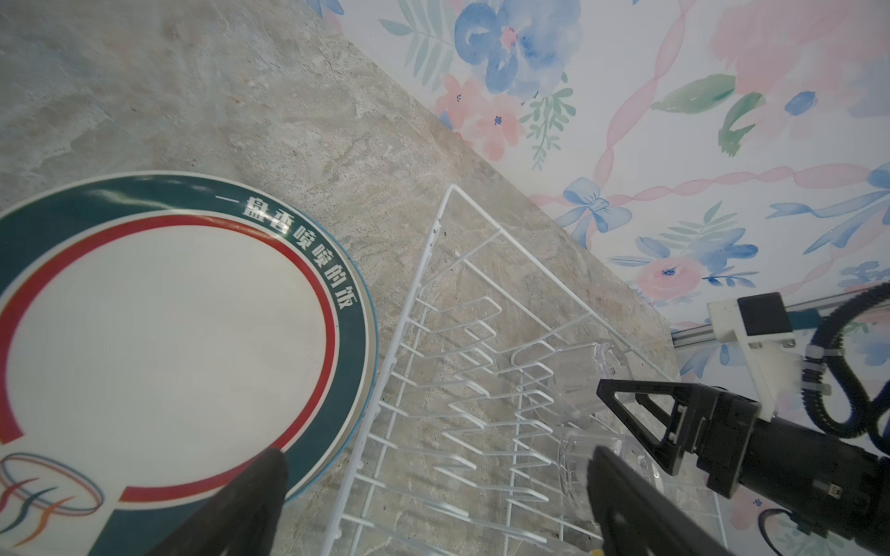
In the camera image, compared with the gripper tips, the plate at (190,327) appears higher.
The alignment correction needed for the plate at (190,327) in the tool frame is 15.5 centimeters to the left and 2.3 centimeters down.
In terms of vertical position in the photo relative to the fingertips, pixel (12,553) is further down.
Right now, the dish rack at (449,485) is 23.8 centimeters from the gripper tips.
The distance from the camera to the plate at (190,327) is 19.7 centimeters.
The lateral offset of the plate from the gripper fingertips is 15.5 centimeters to the left.
